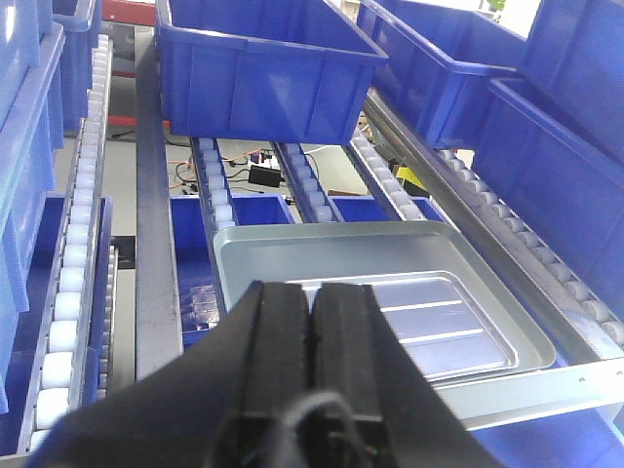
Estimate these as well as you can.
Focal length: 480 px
Point (x=58, y=383) — depth? [inches] Digits only.
Answer: 15.8
Is point (x=361, y=271) out past 15in from the camera?
Answer: yes
Would you say point (x=309, y=108) sits under 18in away from the camera?
Answer: no
Is point (x=507, y=222) further away from the camera than point (x=381, y=407)?
Answer: yes
